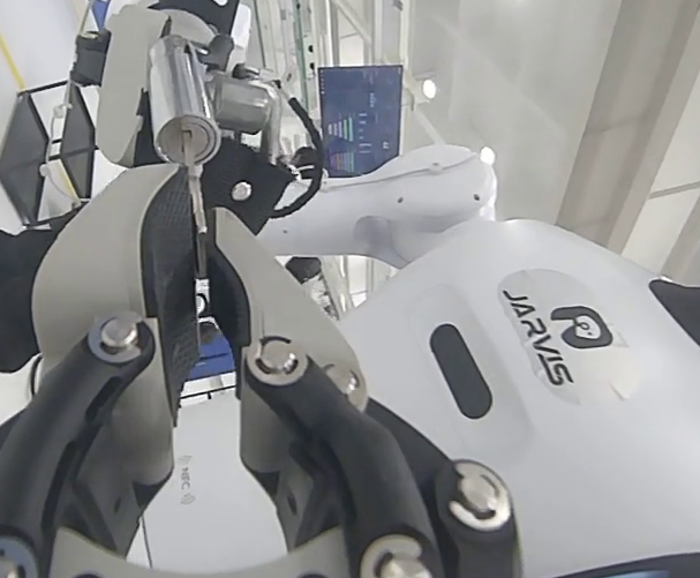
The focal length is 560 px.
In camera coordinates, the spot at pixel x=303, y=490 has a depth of 87 millimetres.
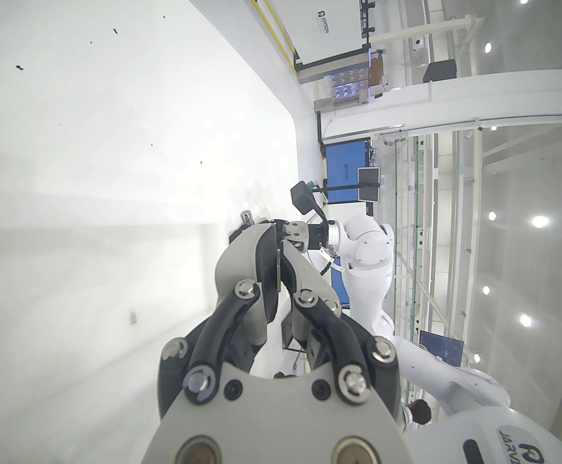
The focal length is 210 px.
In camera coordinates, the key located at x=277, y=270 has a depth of 125 millimetres.
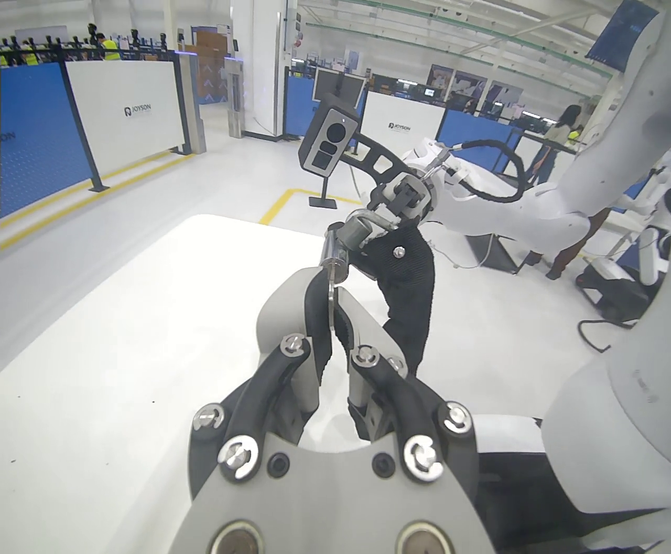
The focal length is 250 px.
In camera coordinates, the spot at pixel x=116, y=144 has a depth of 2292 millimetres.
